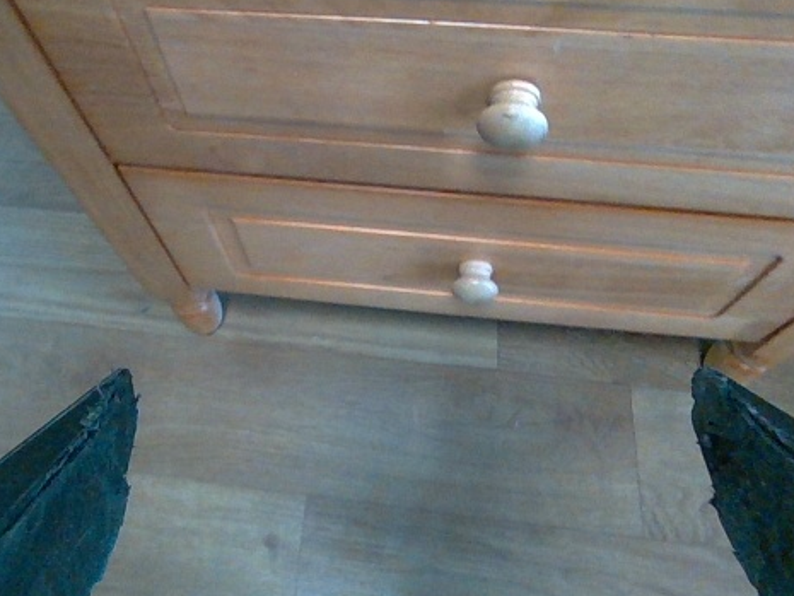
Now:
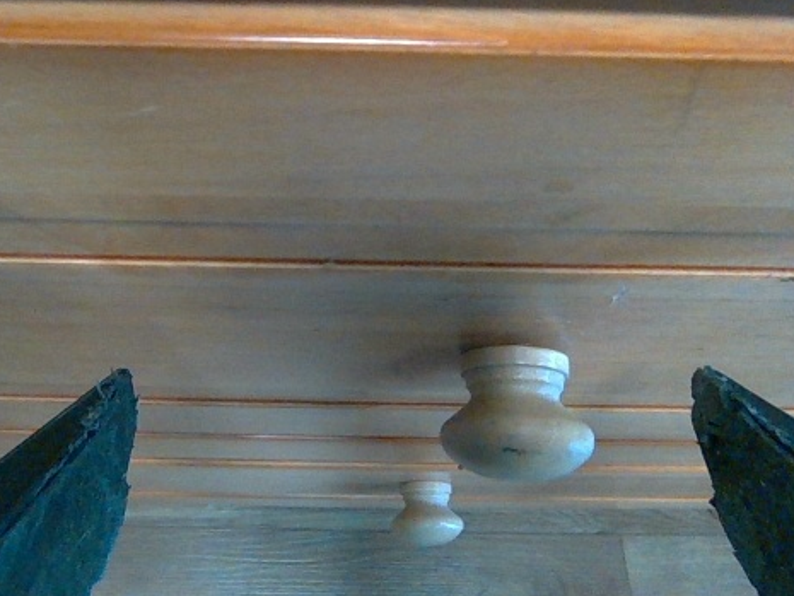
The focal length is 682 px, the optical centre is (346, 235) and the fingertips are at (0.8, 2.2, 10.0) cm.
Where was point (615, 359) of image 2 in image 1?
[563, 101]
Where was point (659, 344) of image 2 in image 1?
[584, 87]
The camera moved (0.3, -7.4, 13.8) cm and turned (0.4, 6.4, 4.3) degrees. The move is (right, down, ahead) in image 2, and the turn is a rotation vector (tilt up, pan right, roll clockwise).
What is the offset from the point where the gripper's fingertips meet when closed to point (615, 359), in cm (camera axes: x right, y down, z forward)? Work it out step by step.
In image 1: (563, 101)
Lens distortion: small
Corrected for the turn = (563, 101) rotated by (-0.4, -6.4, -4.3) degrees = (471, 97)
Disparity in y = 97 - 359 = -262 px
Pixels from centre = 97 - 235 = -138 px
Depth = (focal length · move down - pixels from centre · move ahead) / disparity = (682 · (-7.4) - (-138) · 13.8) / (-262) = (-5046.8 - (-1904.4)) / (-262) = -3142.4 / (-262) = 12.0 cm
Right of the camera = (x - centre x) · depth / focal length = (615 - 346) · 12.0 / 682 = 4.7 cm
Down from the camera = (y - centre y) · depth / focal length = (359 - 235) · 12.0 / 682 = 2.2 cm
From the fingertips = (right, down, depth) - fingertips = (4.7, 2.2, 12.0) - (0.8, 2.2, 10.0) = (3.9, 0.0, 2.0) cm
Is that point where the fingertips would close? no
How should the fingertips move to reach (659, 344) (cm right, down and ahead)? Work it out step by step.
In image 1: (584, 87)
Lens distortion: small
Corrected for the turn = (584, 87) rotated by (-0.4, -6.4, -4.3) degrees = (490, 82)
Disparity in y = 82 - 344 = -262 px
Pixels from centre = 82 - 235 = -153 px
Depth = (focal length · move down - pixels from centre · move ahead) / disparity = (682 · (-7.4) - (-153) · 13.8) / (-262) = (-5046.8 - (-2111.4)) / (-262) = -2935.4 / (-262) = 11.2 cm
Right of the camera = (x - centre x) · depth / focal length = (659 - 346) · 11.2 / 682 = 5.1 cm
Down from the camera = (y - centre y) · depth / focal length = (344 - 235) · 11.2 / 682 = 1.8 cm
From the fingertips = (right, down, depth) - fingertips = (5.1, 1.8, 11.2) - (0.8, 2.2, 10.0) = (4.3, -0.4, 1.2) cm
Is that point where the fingertips would close? maybe
